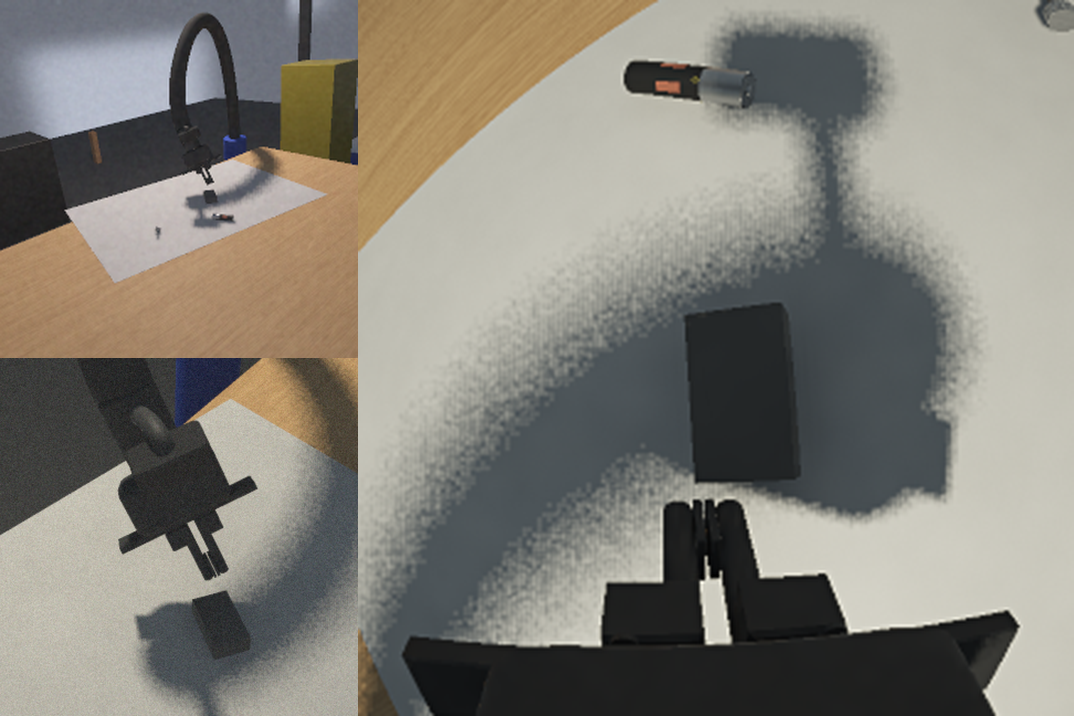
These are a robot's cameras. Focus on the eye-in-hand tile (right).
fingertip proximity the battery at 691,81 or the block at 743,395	The block.
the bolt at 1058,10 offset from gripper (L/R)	137 millimetres right.
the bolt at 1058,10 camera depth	115 millimetres.
